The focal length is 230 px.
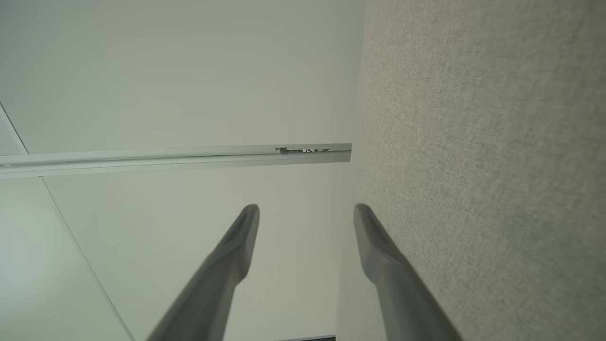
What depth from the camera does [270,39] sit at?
60.1 cm

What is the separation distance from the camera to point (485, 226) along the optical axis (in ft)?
0.413

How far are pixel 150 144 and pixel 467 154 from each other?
0.791m

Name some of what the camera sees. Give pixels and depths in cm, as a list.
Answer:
- desk (253, 94): 65.7 cm

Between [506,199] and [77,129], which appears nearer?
[506,199]

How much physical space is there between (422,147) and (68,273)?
4.134ft

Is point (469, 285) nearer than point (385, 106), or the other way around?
point (469, 285)

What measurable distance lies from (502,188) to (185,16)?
73.0cm

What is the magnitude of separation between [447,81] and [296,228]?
749 mm

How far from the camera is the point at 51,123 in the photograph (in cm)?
64.2

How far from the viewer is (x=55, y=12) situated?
53.5 cm

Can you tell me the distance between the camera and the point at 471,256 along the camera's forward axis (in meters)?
0.136

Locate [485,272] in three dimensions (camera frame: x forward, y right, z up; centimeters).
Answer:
(12.7, 10.1, -4.6)

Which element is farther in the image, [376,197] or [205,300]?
[376,197]

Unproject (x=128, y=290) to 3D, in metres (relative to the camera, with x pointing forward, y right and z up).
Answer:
(0.904, -0.693, -0.403)

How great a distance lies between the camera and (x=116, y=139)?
0.678 meters

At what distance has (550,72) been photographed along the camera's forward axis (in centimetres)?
9.1

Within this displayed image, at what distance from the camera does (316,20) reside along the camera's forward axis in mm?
592
